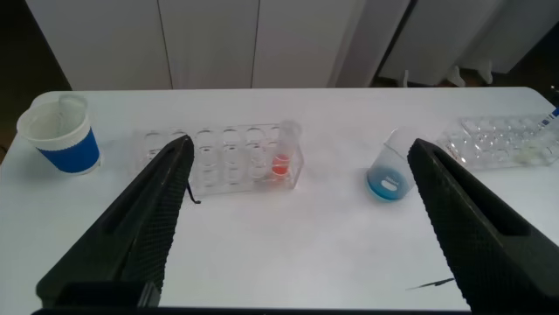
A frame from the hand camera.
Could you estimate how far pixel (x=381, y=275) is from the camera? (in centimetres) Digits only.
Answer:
39.4
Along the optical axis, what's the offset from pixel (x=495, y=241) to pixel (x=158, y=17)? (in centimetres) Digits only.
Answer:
103.7
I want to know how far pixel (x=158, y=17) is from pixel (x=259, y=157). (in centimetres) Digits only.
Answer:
98.4
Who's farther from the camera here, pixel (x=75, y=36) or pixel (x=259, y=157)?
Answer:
pixel (x=75, y=36)
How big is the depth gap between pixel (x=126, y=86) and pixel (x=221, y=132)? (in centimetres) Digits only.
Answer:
82.5
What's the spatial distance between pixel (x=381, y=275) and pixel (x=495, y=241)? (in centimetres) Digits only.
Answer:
36.6
